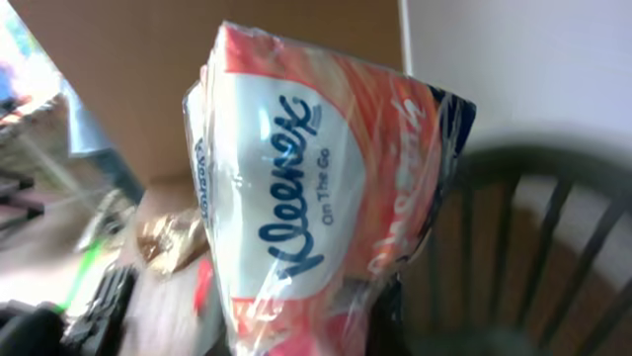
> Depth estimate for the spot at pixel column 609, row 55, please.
0.341 m
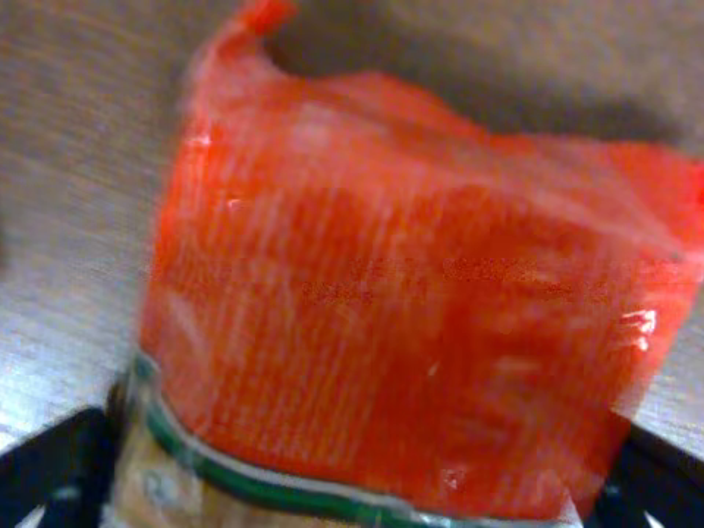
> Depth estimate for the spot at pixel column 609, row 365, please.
0.070 m
